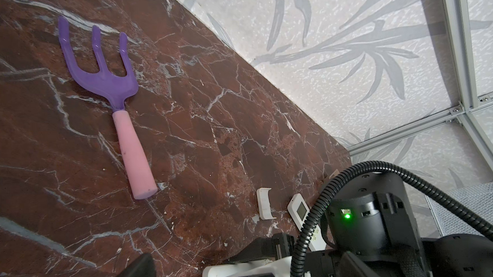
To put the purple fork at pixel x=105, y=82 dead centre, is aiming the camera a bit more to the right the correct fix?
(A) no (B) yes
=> A
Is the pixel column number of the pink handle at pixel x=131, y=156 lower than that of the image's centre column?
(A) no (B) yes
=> B
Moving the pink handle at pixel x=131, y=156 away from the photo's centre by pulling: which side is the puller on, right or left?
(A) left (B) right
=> A
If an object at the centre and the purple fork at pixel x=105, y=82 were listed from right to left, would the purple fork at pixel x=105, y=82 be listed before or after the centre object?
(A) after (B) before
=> A
